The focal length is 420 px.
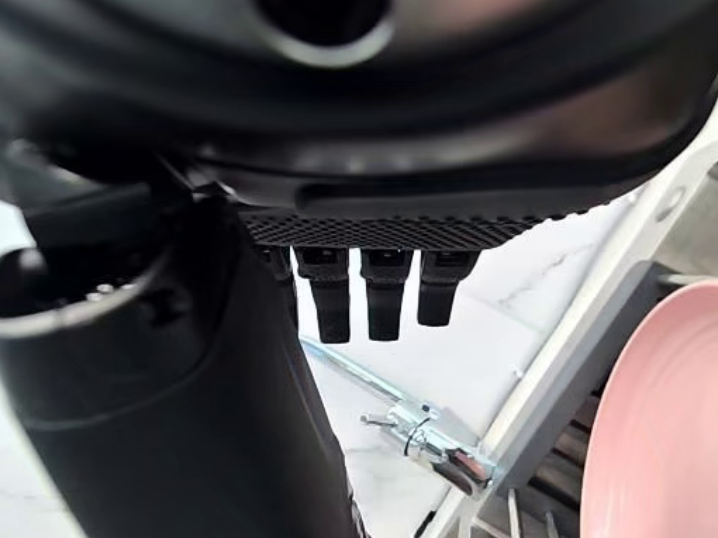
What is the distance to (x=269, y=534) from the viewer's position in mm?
59

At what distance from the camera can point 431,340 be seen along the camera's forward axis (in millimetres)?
545

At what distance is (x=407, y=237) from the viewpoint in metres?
0.09

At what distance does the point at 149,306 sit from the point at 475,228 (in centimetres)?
5.6

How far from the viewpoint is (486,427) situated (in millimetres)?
533

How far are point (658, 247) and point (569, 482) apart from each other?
7.36 inches

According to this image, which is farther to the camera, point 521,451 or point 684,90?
point 521,451

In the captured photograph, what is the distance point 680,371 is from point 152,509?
0.928 ft

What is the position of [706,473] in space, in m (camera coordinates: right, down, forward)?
(0.172, 0.102, 0.201)

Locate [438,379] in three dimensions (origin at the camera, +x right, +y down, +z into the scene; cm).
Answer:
(10.4, 14.6, 54.7)

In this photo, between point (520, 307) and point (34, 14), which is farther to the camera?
point (520, 307)

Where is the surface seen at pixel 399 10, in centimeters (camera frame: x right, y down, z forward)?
(0.4, -2.5, 4.2)

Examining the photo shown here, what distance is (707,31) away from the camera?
0.152 ft

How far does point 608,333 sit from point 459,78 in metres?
0.32

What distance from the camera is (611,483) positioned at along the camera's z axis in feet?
0.83

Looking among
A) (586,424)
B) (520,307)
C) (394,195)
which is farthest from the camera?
(520,307)

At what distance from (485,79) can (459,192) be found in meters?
0.02

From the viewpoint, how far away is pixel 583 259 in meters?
0.47

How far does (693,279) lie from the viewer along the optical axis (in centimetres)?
26.0

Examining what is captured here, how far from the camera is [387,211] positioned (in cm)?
6.5

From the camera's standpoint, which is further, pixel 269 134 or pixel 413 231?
pixel 413 231

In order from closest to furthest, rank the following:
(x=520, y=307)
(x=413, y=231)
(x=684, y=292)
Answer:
1. (x=413, y=231)
2. (x=684, y=292)
3. (x=520, y=307)

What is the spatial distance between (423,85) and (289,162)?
0.062ft
